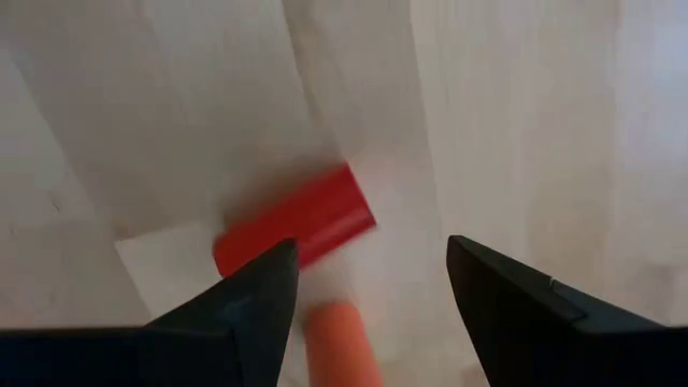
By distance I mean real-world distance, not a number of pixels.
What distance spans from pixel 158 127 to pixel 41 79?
41 millimetres

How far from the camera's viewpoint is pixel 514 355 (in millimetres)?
75

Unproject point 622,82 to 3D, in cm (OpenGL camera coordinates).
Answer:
(13.3, 5.2, -16.0)

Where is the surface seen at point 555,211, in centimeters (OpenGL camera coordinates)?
(11.1, -0.9, -17.6)

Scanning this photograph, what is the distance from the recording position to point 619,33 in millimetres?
153

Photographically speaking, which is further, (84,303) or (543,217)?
(543,217)

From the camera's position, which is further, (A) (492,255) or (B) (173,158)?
(B) (173,158)

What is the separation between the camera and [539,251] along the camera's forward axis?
0.182m

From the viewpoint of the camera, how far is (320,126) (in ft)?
0.472

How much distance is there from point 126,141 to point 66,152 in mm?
22

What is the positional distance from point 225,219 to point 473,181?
114 mm

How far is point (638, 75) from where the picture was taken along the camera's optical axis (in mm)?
161

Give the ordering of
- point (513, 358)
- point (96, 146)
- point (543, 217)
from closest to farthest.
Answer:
point (513, 358) → point (96, 146) → point (543, 217)

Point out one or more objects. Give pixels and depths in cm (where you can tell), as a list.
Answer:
- red cylinder block [296,231]
- orange cylinder block [342,344]: 15.8 cm

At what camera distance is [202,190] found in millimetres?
144

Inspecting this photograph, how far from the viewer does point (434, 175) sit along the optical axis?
0.522 ft

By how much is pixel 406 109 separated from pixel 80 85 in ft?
0.408

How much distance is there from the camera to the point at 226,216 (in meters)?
0.149
